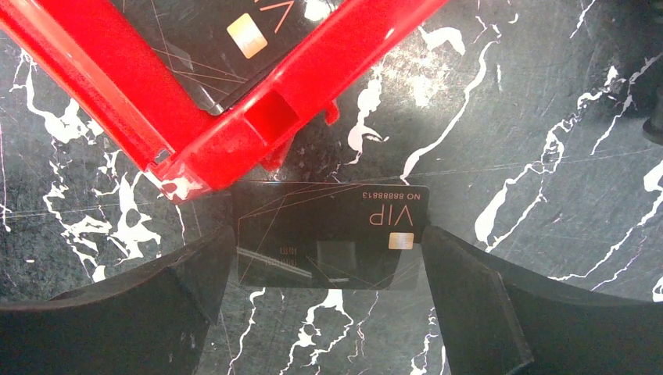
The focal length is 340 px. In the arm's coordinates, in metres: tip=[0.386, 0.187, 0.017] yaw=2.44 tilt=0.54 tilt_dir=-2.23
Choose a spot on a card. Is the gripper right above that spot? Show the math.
Card: pixel (330, 234)
Where the gripper would land: (328, 231)
Offset right in the picture: about 0.001 m
Offset up in the picture: about -0.002 m
Picture right, in the arm's axes = (cos(yaw), sin(yaw)) = (cos(2.44), sin(2.44)) = (-0.764, 0.645)
Picture up, in the arm's axes = (-sin(yaw), cos(yaw)) = (-0.645, -0.764)
Move = offset right * picture right + offset up * picture up = 0.001 * (-0.764, 0.645) + (-0.002) * (-0.645, -0.764) = (0.001, 0.002) m
New position = tip + move = (0.386, 0.187) + (0.001, 0.002) = (0.387, 0.189) m
Distance to move = sqrt(0.001^2 + 0.002^2) = 0.002 m
Lined up (within 0.02 m)? 0.002 < 0.02, so yes
